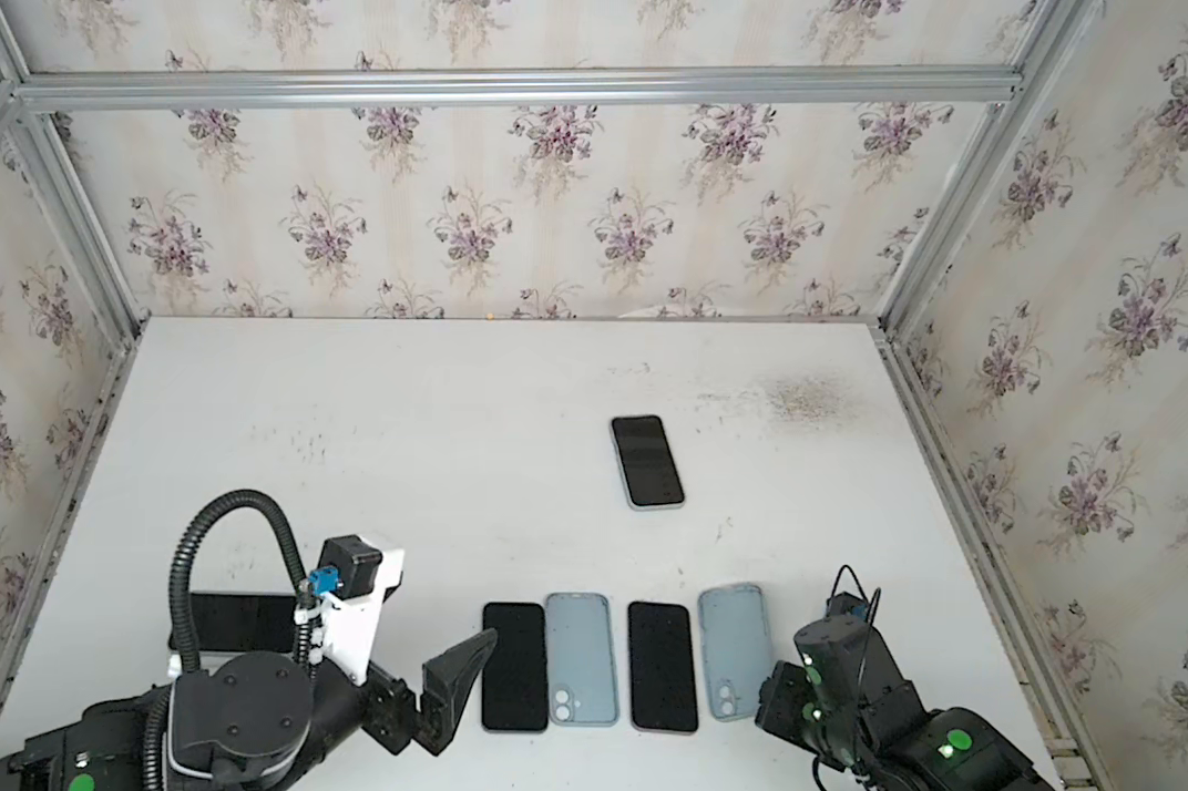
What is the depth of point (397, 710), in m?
0.510
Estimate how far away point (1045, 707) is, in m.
0.891
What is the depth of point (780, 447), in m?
1.101
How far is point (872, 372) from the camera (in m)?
1.197
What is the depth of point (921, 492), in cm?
106.6
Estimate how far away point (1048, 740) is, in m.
0.867
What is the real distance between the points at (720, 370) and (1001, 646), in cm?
48.7
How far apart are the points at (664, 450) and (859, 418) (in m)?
0.293
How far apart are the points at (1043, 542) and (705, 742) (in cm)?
49.9
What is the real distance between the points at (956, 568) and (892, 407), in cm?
25.5
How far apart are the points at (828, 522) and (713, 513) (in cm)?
14.5
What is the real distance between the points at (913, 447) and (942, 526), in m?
0.128
